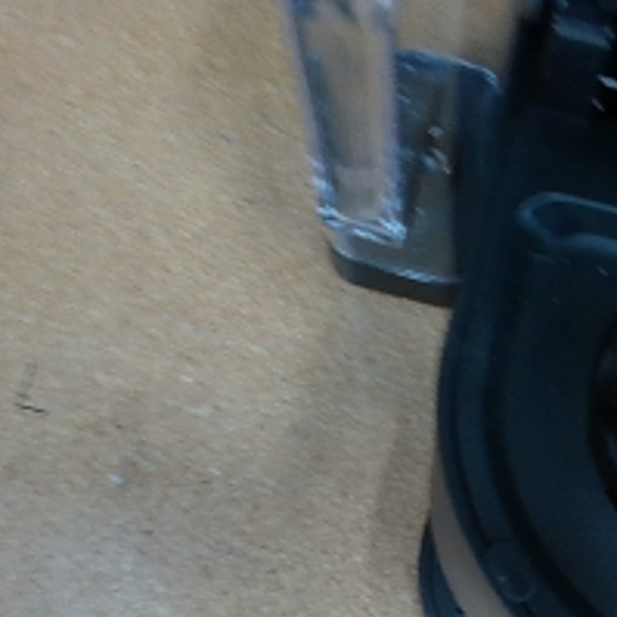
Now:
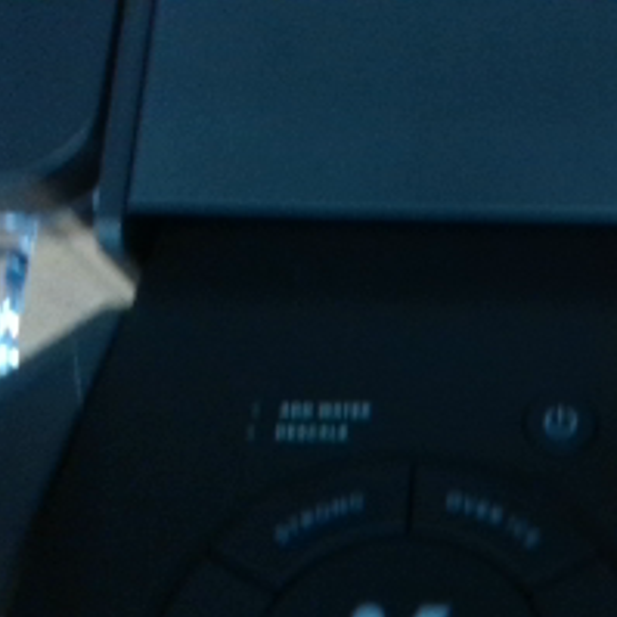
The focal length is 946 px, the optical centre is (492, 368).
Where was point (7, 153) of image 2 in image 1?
out of view
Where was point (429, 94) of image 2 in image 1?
out of view
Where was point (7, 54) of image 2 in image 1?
out of view
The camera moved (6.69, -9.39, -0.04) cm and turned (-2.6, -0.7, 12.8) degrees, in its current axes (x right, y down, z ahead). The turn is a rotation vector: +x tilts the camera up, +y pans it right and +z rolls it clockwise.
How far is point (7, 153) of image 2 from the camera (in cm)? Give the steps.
In image 1: out of view, so can't triangulate
Depth by eye ~ 17.9 cm
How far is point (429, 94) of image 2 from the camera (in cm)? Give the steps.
In image 1: out of view, so can't triangulate
Depth by eye ~ 18.2 cm
